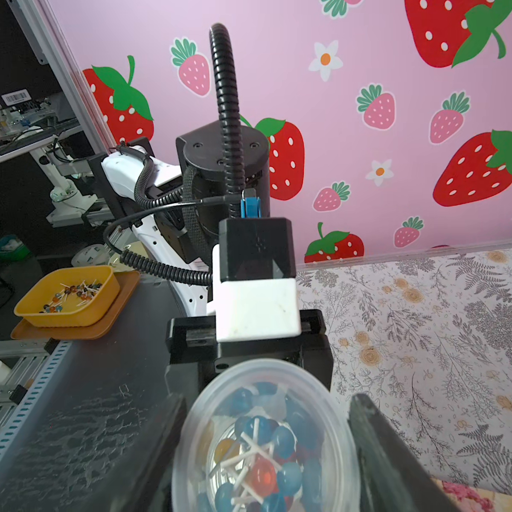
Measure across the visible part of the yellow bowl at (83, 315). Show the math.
Actual span ≈ 26.4 cm
Opposite edges: (19, 300), (117, 294)
Span in pixels = √((117 - 19)² + (300 - 294)²) = 98 px
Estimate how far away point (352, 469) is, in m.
0.074
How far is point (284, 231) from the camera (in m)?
0.139
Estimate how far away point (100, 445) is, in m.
0.524
